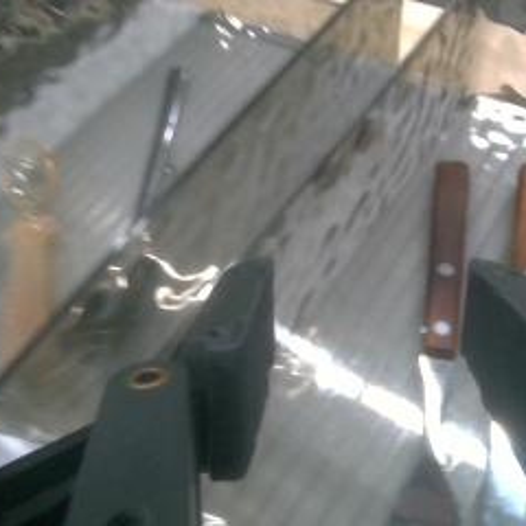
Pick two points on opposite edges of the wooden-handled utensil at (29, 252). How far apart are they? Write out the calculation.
Physical span ≈ 2.0 cm
Edge pixels: (10, 252), (52, 254)
Span in the image = sqrt((52 - 10)^2 + (254 - 252)^2) = 42 px
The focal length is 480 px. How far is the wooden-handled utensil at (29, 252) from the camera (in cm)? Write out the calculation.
Depth = focal length * physical span / span in the image = 480 * 2.0 / 42 = 22.9 cm
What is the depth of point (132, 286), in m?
0.154
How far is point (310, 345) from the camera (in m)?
0.202
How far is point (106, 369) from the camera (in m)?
0.161
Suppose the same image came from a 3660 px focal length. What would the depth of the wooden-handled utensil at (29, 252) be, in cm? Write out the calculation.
Depth = focal length * physical span / span in the image = 3660 * 2.0 / 42 = 174.3 cm
